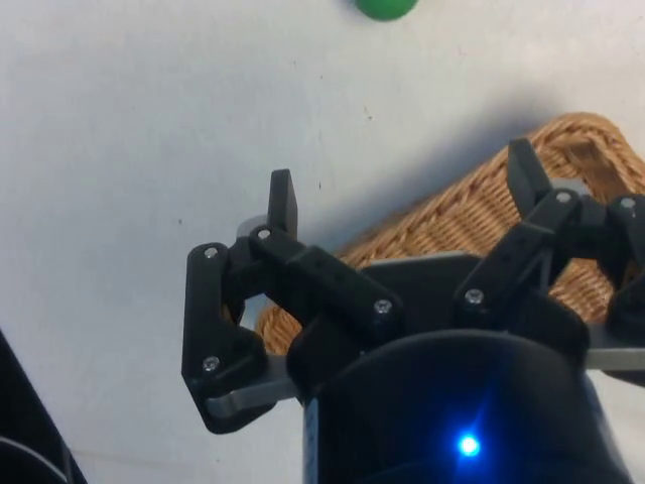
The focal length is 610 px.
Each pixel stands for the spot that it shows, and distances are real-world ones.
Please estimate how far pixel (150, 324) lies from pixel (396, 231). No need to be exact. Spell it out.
Twenty-six centimetres
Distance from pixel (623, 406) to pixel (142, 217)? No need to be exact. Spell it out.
Fifty-one centimetres
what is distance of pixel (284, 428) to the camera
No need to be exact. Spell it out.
Sixty-five centimetres
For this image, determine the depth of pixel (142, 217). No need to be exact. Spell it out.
Forty-eight centimetres
